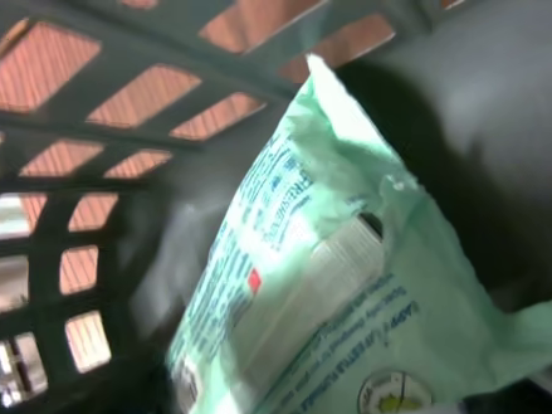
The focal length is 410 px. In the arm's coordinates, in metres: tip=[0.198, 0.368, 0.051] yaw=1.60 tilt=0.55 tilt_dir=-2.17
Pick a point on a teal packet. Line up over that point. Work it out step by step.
Teal packet: pixel (345, 331)
Where the gripper would land: (308, 372)
Error right in the picture ≈ 0.016 m
Error up in the picture ≈ 0.020 m
Picture right, in the arm's axes = (cos(yaw), sin(yaw)) = (cos(1.60), sin(1.60)) = (-0.029, 1.000)
Picture up, in the arm's axes = (-sin(yaw), cos(yaw)) = (-1.000, -0.029)
Move = error right * picture right + error up * picture up = 0.016 * (-0.029, 1.000) + 0.020 * (-1.000, -0.029) = (-0.020, 0.015) m
Goal = tip + move = (0.198, 0.368) + (-0.020, 0.015) = (0.178, 0.383) m
Length of the move = sqrt((-0.020)^2 + 0.015^2) = 0.025 m
Already lined up (within 0.02 m)? 0.025 >= 0.02, so no
